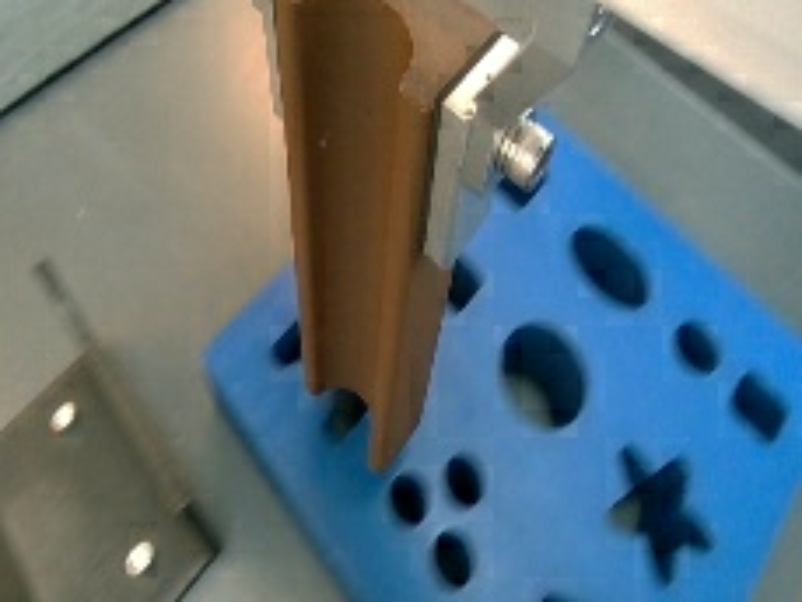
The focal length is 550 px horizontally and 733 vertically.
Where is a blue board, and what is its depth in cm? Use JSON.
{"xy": [593, 358], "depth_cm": 27.3}
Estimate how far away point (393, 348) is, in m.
0.161
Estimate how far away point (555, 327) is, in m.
0.280
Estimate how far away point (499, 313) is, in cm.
28.2
